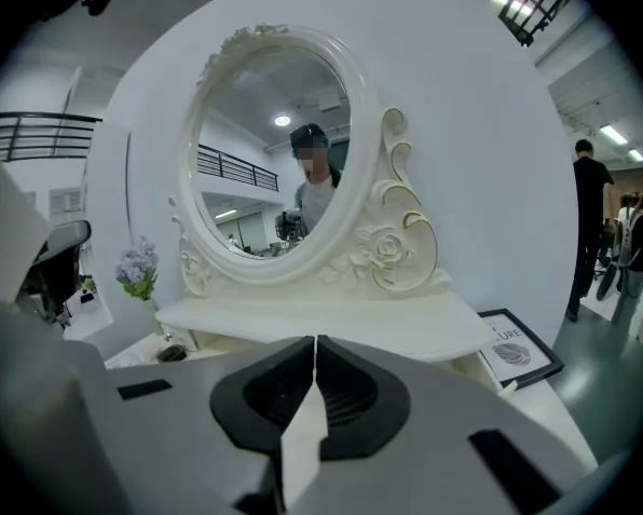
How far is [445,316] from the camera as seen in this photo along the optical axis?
200 millimetres

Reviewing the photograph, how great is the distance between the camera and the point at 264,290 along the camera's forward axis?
0.353 m

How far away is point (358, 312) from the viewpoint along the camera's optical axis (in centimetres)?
26.6

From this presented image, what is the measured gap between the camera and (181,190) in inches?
13.92

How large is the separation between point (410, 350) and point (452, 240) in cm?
20.3

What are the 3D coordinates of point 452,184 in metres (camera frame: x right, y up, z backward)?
(0.221, 0.124, -0.217)

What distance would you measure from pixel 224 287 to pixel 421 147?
52.7 cm

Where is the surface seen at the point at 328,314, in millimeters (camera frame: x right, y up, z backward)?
(12, -101, -278)

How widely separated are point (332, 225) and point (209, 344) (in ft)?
1.424

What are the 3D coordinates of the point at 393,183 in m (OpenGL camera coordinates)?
(0.114, 0.118, -0.233)

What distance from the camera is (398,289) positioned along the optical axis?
0.886 ft

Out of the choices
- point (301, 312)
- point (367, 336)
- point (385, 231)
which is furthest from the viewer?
point (301, 312)

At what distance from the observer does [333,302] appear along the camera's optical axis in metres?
0.311

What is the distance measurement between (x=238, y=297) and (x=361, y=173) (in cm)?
39.0

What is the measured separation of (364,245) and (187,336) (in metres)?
0.457

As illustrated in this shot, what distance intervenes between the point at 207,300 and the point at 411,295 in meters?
0.515

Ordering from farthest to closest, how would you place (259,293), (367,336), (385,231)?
(259,293) > (385,231) > (367,336)

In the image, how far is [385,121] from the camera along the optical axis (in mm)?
208

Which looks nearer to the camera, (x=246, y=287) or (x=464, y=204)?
(x=464, y=204)

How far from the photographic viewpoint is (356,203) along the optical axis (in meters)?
0.252

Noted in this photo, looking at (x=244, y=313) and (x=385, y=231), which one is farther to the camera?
(x=244, y=313)

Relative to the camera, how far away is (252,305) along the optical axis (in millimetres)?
356

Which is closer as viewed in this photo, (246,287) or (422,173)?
(422,173)
